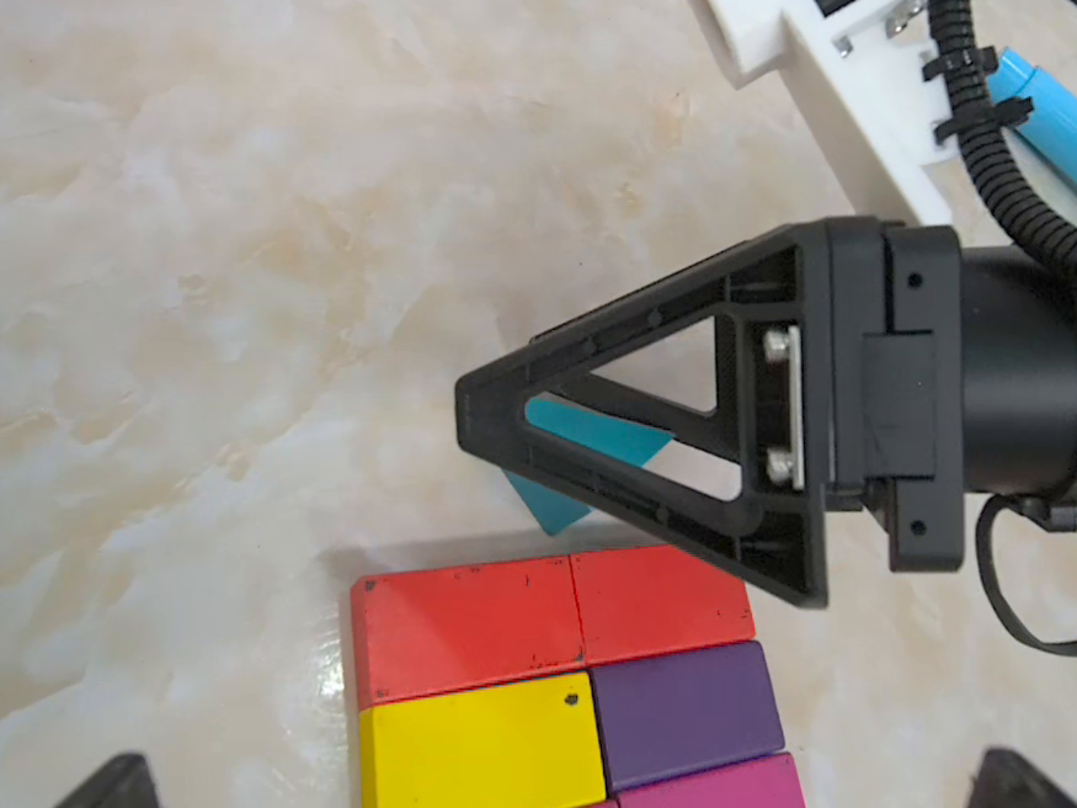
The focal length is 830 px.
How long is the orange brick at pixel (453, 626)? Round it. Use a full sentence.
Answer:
At full length, the orange brick at pixel (453, 626) measures close to 6cm.
